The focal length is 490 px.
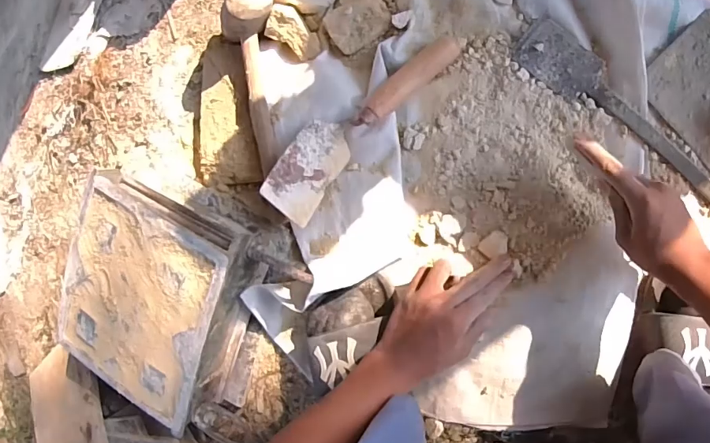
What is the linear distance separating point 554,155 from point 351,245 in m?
0.252

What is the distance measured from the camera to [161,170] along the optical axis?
64.6cm

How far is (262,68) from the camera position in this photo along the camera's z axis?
0.586m

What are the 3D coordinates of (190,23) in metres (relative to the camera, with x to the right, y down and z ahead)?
(-0.252, -0.286, 0.638)

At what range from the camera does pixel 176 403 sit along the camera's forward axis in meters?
0.509

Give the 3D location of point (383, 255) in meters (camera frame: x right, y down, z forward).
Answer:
(0.033, 0.039, 0.552)

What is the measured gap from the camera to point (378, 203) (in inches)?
21.93

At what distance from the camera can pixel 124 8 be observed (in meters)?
0.671

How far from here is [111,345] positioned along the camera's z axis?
0.530m

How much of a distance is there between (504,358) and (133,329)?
0.433 m

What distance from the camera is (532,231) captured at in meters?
0.517

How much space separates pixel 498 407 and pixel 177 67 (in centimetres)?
62.2

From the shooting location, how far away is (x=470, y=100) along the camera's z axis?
21.19 inches

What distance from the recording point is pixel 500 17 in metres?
0.524

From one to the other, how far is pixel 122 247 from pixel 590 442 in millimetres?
609

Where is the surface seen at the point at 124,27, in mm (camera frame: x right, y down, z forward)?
(-385, -312, 675)

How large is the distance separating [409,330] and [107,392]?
1.828 feet
